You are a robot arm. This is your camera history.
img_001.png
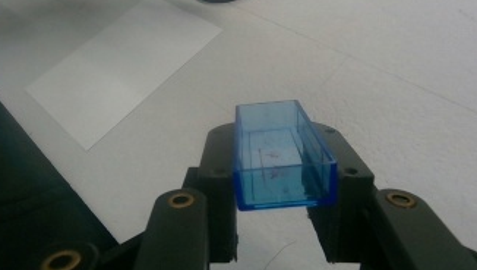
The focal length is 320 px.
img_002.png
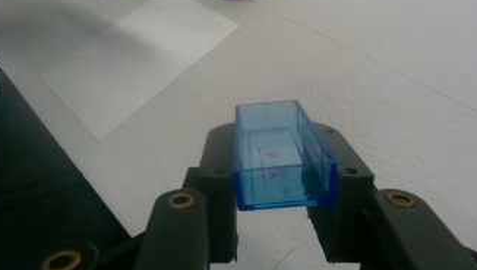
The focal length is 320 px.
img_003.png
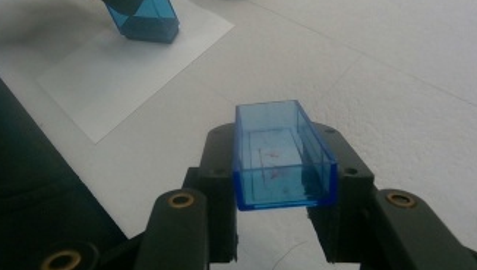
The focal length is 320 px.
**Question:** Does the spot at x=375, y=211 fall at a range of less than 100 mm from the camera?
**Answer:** Yes.

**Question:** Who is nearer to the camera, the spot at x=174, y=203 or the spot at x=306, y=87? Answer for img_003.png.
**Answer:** The spot at x=174, y=203.

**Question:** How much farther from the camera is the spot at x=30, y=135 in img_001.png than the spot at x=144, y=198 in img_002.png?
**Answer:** 46 mm.

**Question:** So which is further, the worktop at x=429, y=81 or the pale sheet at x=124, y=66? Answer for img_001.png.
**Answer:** The pale sheet.

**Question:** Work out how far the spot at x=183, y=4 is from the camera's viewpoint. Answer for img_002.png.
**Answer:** 300 mm.

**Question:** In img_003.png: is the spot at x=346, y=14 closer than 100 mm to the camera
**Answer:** No.

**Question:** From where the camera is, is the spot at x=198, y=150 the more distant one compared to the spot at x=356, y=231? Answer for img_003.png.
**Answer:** Yes.

